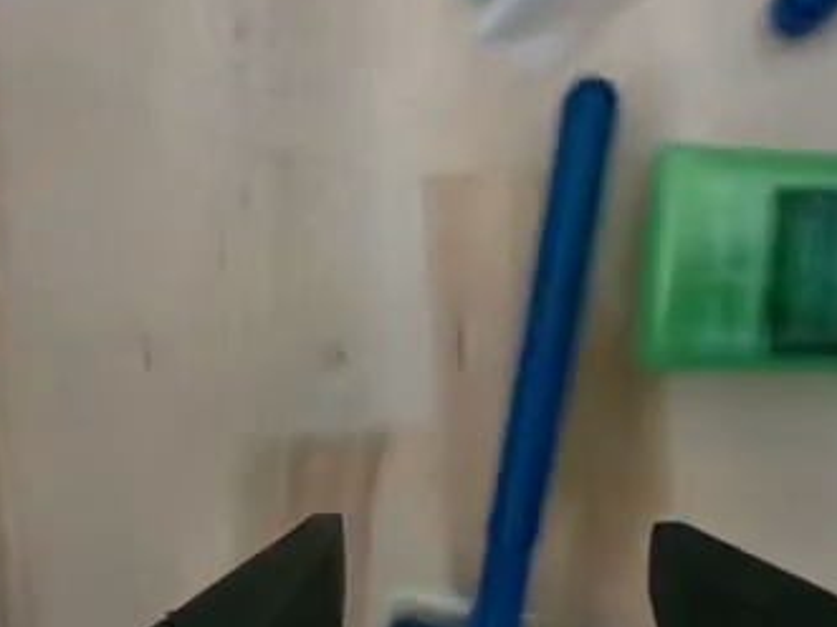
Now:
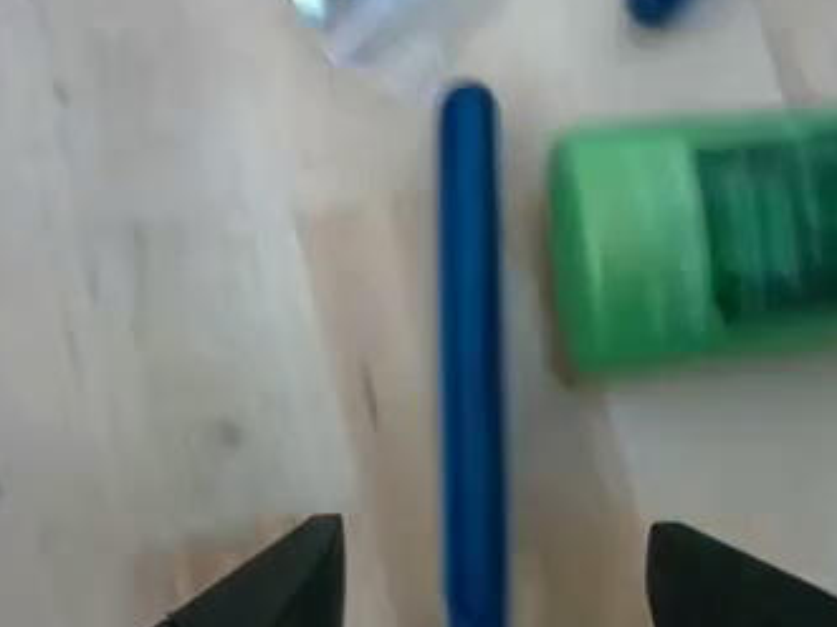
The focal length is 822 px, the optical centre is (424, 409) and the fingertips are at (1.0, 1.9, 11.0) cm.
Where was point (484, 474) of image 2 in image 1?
[537, 432]
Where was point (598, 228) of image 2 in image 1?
[673, 244]
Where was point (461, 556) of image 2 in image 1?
[504, 495]
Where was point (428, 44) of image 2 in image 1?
[568, 26]
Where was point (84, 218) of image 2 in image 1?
[244, 146]
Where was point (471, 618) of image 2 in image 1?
[502, 547]
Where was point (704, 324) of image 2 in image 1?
[752, 349]
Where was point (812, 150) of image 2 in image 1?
out of view
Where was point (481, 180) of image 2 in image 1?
[587, 173]
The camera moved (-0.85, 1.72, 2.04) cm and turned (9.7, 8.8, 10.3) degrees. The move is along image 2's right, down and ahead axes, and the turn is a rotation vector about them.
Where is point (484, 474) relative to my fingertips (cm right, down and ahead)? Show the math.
Match in image 1: (537, 432)
Lens distortion: small
Without the rotation = (537, 432) rotated by (-9.7, -8.8, -10.3) degrees = (426, 562)
Parallax in y = 562 - 474 = 88 px
Pixels from centre = 562 - 409 = 153 px
Depth = (focal length · move down - pixels from centre · move ahead) / parallax = (822 · 1.72 - 153 · 2.04) / 88 = (1413.84 - 312.12) / 88 = 1101.72 / 88 = 12.5 cm
Right of the camera = (x - centre x) · depth / focal length = (484 - 424) · 12.5 / 822 = 0.9 cm
Down from the camera = (y - centre y) · depth / focal length = (474 - 409) · 12.5 / 822 = 1.0 cm
Offset = (right, down, depth) - fingertips = (0.9, 1.0, 12.5) - (1.0, 1.9, 11.0) = (-0.1, -0.9, 1.5) cm
Between the fingers? no
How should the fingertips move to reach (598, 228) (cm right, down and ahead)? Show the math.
Match in image 1: (673, 244)
Lens distortion: small
Without the rotation = (673, 244) rotated by (-9.7, -8.8, -10.3) degrees = (517, 359)
Parallax in y = 359 - 228 = 131 px
Pixels from centre = 359 - 409 = -50 px
Depth = (focal length · move down - pixels from centre · move ahead) / parallax = (822 · 1.72 - (-50) · 2.04) / 131 = (1413.84 - (-102)) / 131 = 1515.84 / 131 = 11.6 cm
Right of the camera = (x - centre x) · depth / focal length = (598 - 424) · 11.6 / 822 = 2.5 cm
Down from the camera = (y - centre y) · depth / focal length = (228 - 409) · 11.6 / 822 = -2.6 cm
Offset = (right, down, depth) - fingertips = (2.5, -2.6, 11.6) - (1.0, 1.9, 11.0) = (1.5, -4.5, 0.6) cm
Between the fingers? no
